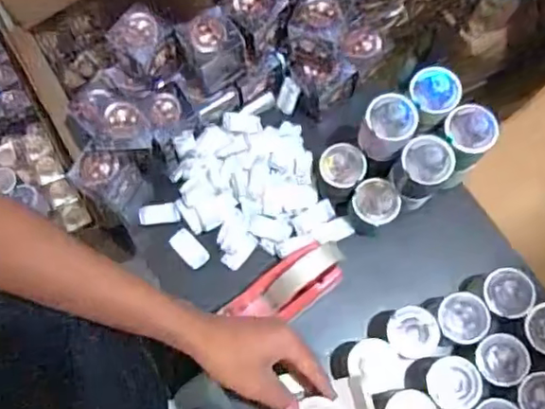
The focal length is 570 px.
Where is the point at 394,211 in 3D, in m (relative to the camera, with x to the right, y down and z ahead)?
(0.142, 0.009, 0.675)

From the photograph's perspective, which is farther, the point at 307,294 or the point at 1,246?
the point at 307,294

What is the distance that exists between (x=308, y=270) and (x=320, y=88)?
0.245 meters

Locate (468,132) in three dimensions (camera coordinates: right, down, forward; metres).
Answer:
(0.213, -0.078, 0.635)

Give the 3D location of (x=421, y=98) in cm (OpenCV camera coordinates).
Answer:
(16.7, -11.8, 65.5)

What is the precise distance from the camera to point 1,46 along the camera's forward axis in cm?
130.6

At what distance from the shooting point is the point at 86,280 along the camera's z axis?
475 mm

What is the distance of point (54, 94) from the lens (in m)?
1.439

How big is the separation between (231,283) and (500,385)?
33.1cm

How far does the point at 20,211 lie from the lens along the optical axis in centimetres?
46.0

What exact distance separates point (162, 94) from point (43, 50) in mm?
876

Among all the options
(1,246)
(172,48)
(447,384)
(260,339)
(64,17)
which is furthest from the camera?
(64,17)

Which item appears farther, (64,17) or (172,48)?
(64,17)

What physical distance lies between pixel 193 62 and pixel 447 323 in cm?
42.6

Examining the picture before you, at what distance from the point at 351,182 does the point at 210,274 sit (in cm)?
21.3

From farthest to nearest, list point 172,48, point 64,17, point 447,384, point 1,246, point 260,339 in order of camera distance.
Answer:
1. point 64,17
2. point 172,48
3. point 447,384
4. point 260,339
5. point 1,246

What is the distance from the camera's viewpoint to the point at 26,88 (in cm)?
127.1

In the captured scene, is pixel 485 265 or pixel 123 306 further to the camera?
pixel 485 265

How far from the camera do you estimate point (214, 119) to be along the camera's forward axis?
74.5cm

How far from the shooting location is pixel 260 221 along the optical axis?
724 mm

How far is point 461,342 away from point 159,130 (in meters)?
0.433

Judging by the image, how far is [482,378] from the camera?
62.4cm

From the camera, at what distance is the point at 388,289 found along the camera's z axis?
2.424 feet
